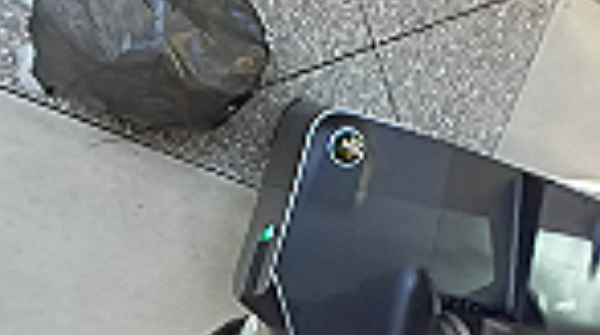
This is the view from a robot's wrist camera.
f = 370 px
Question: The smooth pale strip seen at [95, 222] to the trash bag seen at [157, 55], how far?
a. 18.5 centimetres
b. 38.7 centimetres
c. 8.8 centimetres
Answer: b.

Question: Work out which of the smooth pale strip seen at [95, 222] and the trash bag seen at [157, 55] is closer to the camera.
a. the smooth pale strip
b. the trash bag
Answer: b.

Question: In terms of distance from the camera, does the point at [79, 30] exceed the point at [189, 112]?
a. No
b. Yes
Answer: a.

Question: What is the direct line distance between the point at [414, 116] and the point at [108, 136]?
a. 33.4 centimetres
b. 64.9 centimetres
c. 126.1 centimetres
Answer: b.

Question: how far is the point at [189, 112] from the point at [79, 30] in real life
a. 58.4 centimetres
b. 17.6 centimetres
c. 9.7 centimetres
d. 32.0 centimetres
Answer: b.

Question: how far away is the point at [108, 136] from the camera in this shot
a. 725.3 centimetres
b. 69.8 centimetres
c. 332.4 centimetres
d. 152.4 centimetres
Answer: b.

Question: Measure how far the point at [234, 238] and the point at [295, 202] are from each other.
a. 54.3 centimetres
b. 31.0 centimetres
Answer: b.

